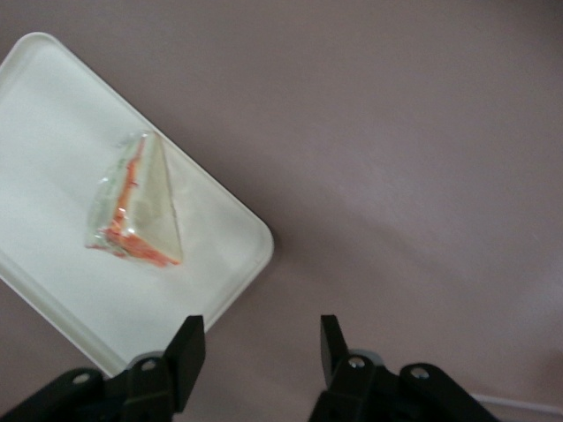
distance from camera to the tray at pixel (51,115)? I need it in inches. around 15.8 in
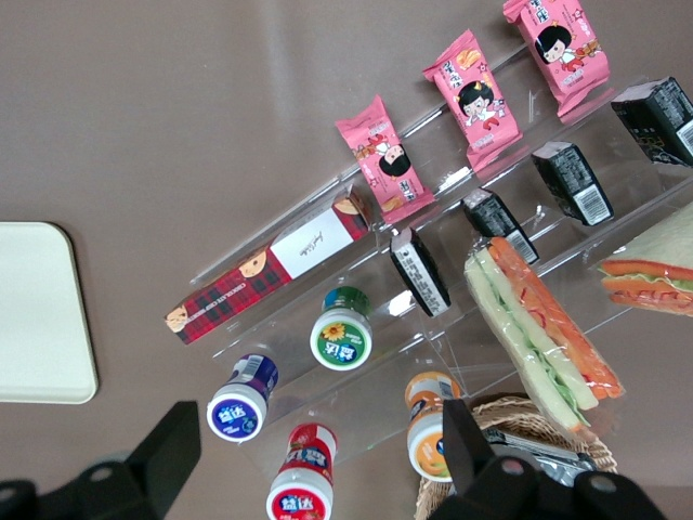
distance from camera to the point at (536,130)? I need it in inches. around 18.4 in
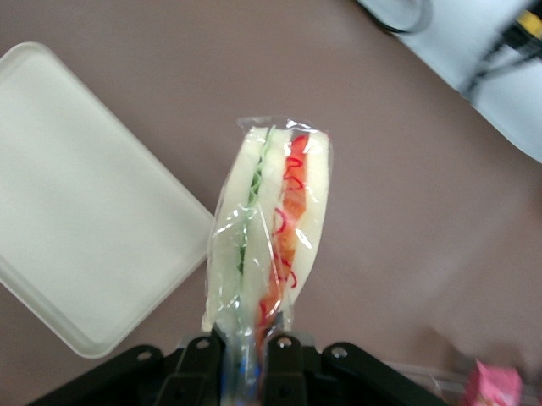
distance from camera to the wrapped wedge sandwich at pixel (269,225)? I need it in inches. around 5.3 in
